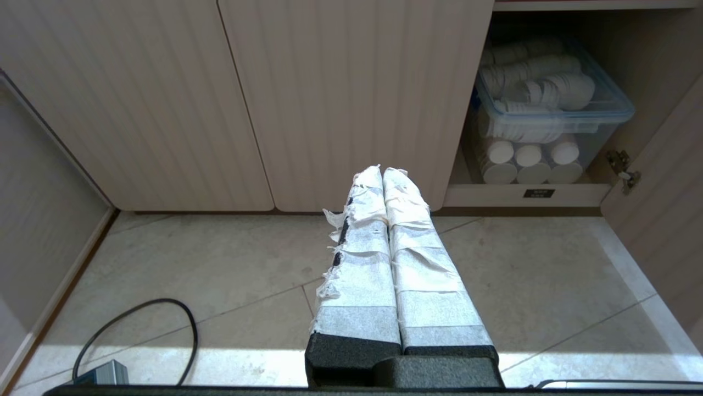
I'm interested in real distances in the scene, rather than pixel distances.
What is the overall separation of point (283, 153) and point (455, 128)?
0.363 m

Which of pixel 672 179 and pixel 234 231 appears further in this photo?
pixel 234 231

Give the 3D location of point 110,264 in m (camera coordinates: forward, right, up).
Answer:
(0.889, -0.609, -0.149)

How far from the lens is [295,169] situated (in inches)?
31.99

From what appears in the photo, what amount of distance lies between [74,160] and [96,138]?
0.451ft

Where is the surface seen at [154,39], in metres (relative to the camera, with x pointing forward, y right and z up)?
(0.587, -0.331, 0.272)

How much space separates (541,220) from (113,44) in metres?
1.027

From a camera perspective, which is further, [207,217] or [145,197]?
[207,217]

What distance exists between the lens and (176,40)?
587 mm

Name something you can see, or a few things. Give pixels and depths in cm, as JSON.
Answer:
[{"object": "floor tiles", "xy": [220, 264], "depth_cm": 88.4}]

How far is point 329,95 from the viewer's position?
0.664 meters

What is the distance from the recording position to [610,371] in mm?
708

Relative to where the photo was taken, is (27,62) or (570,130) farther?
(570,130)

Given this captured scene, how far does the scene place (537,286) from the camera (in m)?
0.836

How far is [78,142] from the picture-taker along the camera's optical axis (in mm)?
762

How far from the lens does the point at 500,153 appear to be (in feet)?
2.783

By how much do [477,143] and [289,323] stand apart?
633mm

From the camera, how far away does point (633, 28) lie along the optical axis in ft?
2.602
